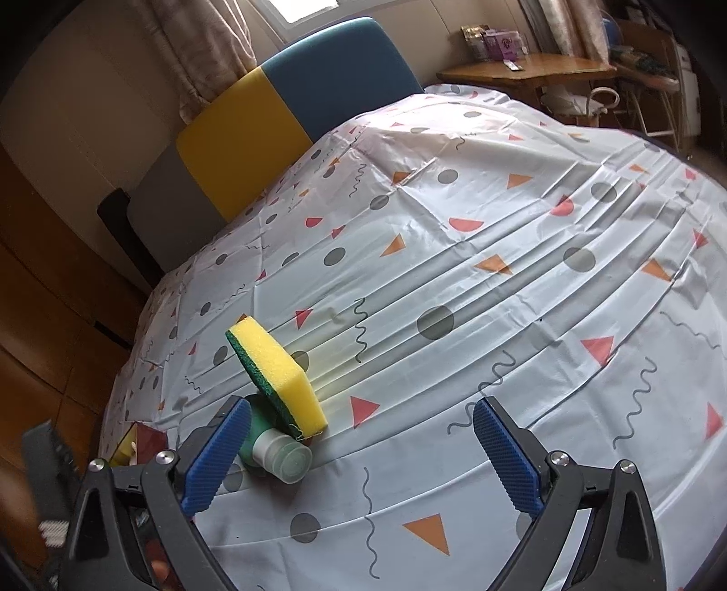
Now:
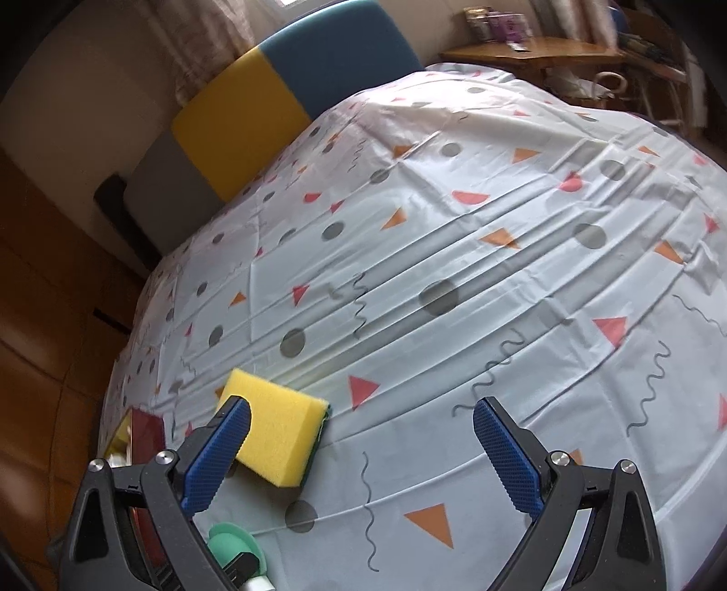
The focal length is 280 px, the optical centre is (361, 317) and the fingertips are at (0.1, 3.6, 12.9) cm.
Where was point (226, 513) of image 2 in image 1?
[230, 524]
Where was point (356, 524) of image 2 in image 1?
[358, 534]
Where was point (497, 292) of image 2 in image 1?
[490, 316]
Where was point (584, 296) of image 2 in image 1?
[572, 318]
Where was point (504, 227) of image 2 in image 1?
[498, 253]
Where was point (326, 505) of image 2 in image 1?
[329, 517]
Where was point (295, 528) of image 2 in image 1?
[299, 538]
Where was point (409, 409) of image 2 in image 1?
[407, 427]
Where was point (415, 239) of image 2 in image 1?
[413, 266]
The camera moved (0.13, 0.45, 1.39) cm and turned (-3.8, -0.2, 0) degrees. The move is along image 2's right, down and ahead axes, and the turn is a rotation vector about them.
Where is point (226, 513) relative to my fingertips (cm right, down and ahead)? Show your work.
Match in image 1: (230, 524)
Lens distortion: too large to triangulate
Depth ≈ 18.5 cm
Right of the camera ≈ -12.2 cm
Down from the camera ≈ 17.7 cm
From the fingertips = (right, down, depth) - fingertips = (-12.2, 17.7, 18.5) - (0.1, 3.6, 12.9) = (-12.3, 14.1, 5.6) cm
Would the fingertips close on that exact spot? no
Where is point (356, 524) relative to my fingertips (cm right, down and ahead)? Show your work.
Match in image 1: (358, 534)
Lens distortion: too large to triangulate
Depth ≈ 14.5 cm
Right of the camera ≈ -0.3 cm
Down from the camera ≈ 13.4 cm
From the fingertips = (right, down, depth) - fingertips = (-0.3, 13.4, 14.5) - (0.1, 3.6, 12.9) = (-0.4, 9.8, 1.6) cm
Would the fingertips close on that exact spot? no
